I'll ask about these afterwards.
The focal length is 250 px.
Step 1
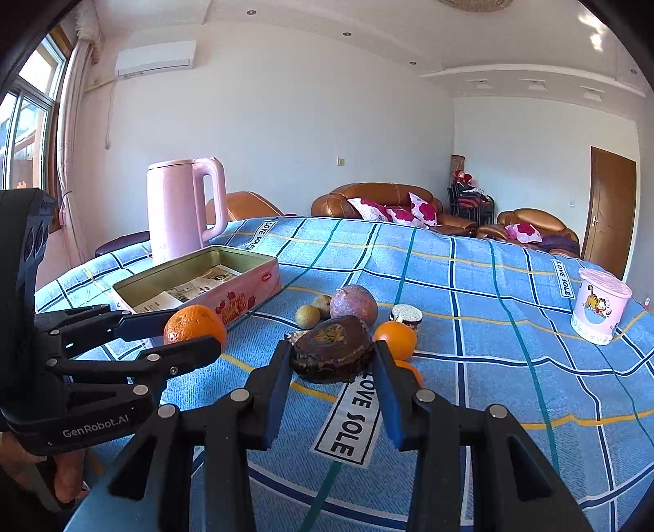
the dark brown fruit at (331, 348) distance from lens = 106 millimeters
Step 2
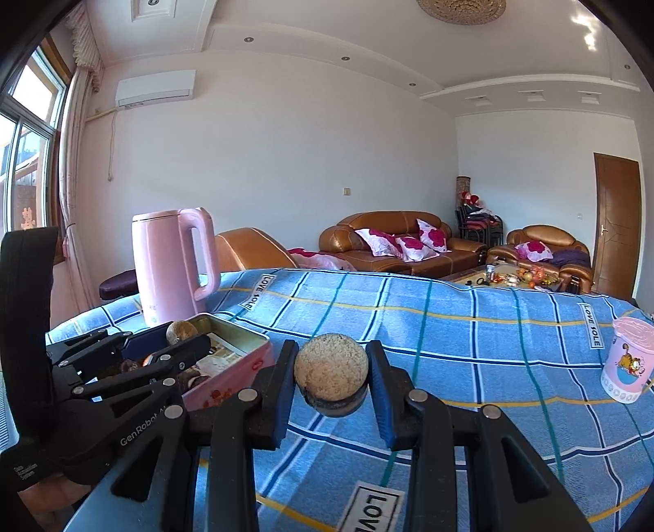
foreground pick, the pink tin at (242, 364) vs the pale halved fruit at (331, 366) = the pale halved fruit
